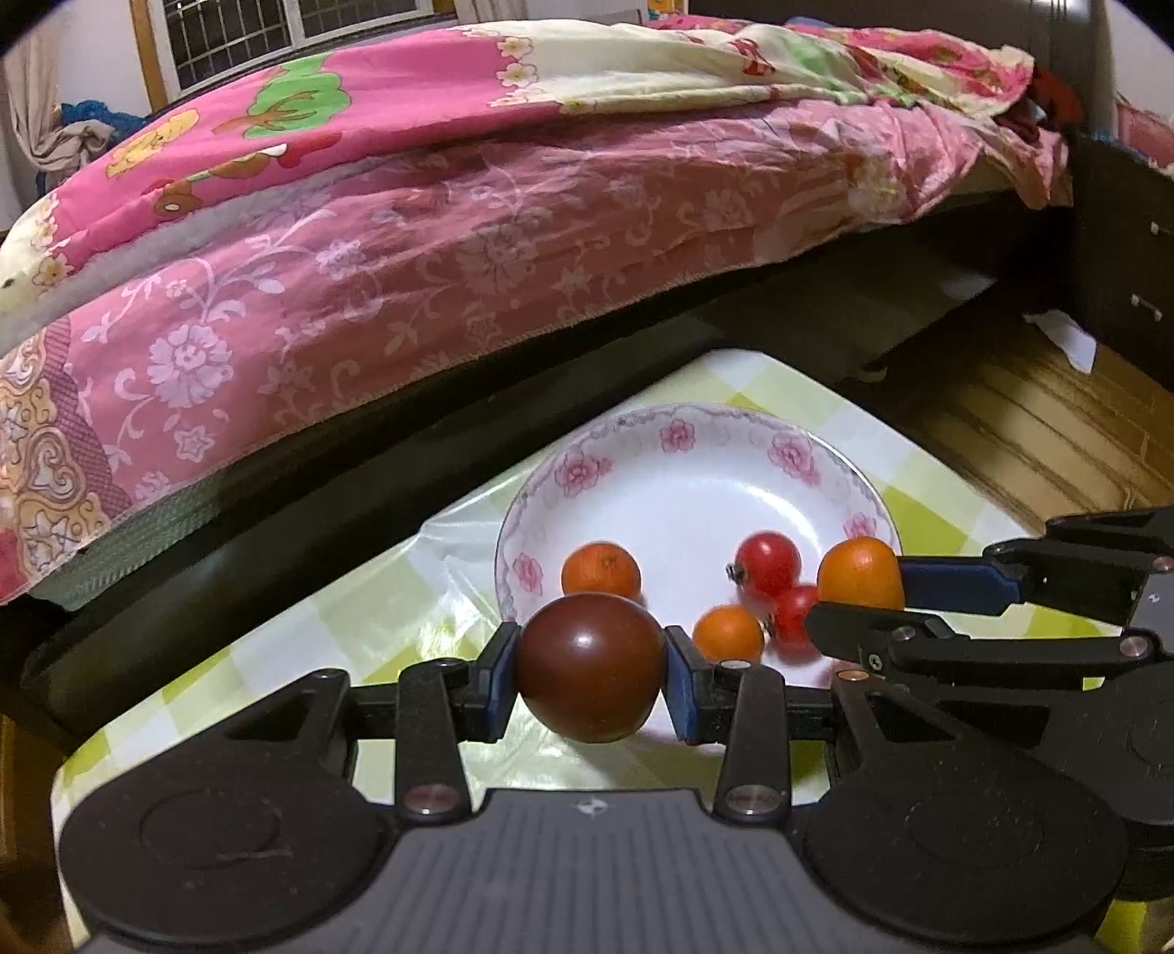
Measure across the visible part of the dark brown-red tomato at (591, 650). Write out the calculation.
Actual size ≈ 3.8 cm
Edge pixels: (582, 743), (597, 593)
Apparent size = √((597 - 582)² + (743 - 593)²) = 151 px
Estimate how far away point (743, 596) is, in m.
0.24
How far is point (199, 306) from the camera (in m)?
0.19
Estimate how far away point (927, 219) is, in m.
0.45
